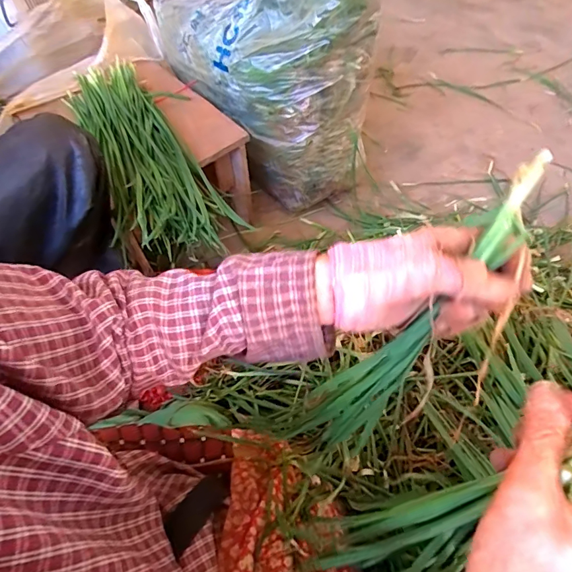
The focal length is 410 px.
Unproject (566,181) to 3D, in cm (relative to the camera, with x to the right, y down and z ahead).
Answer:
(74.3, -27.6, 109.2)

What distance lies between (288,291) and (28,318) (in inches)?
6.84

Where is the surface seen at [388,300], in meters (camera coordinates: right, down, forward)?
(0.070, 0.010, 0.283)

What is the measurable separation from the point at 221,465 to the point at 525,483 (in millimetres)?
377

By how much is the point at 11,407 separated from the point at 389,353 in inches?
9.80

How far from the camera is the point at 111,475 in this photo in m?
0.261

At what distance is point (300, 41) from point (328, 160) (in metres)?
0.257

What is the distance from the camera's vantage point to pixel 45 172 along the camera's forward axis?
54.8 centimetres

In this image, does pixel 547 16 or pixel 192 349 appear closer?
pixel 192 349

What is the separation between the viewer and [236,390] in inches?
28.37

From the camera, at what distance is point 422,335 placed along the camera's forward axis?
1.024 ft

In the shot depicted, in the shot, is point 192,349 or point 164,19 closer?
point 192,349

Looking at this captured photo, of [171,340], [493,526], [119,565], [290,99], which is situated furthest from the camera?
[290,99]

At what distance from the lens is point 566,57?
142.7cm

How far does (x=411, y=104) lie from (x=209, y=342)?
4.151 feet

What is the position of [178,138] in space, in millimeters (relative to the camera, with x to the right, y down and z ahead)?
(-216, -296, 826)

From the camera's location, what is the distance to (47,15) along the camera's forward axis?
1.012 meters

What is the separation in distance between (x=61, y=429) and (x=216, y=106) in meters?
0.846

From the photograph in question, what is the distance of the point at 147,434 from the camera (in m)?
0.519

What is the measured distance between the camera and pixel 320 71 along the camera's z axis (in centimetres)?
79.8

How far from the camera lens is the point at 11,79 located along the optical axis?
102.7cm

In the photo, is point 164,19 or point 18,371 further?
point 164,19

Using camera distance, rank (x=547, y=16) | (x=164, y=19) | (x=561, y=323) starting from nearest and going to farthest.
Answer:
(x=561, y=323), (x=164, y=19), (x=547, y=16)
